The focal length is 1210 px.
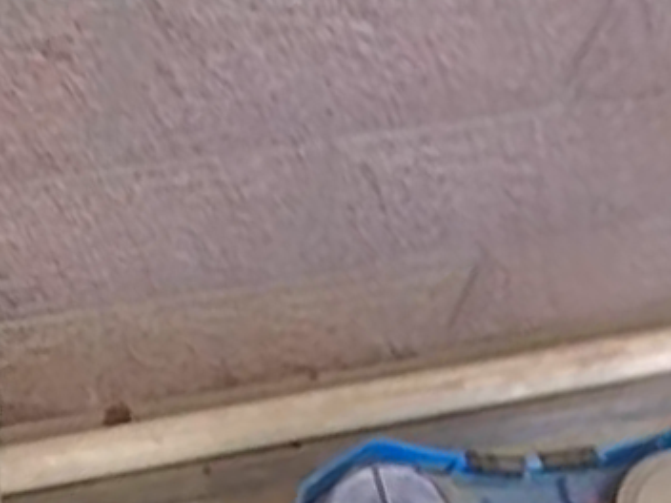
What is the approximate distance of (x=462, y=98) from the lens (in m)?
1.094

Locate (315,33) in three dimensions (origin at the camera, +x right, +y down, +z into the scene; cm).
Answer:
(-1.8, -17.1, 96.5)

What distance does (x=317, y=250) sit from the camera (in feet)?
3.974

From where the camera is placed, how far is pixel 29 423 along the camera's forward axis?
131.4 centimetres

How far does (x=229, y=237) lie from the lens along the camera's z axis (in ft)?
3.740

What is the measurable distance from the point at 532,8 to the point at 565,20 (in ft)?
0.141

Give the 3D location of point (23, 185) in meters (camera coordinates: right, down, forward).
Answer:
(-0.262, -0.056, 0.995)

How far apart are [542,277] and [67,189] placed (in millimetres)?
616

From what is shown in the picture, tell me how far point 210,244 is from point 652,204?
1.649 feet

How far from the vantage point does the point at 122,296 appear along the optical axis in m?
1.173

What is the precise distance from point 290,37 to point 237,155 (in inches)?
5.34

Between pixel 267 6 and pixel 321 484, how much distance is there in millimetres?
365

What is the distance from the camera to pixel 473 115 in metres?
1.122

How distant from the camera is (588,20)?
1069mm

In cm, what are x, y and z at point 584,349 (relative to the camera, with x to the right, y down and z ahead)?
(28.2, 11.6, 148.9)

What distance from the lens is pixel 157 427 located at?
129.9 cm

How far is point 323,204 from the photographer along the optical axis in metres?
1.157
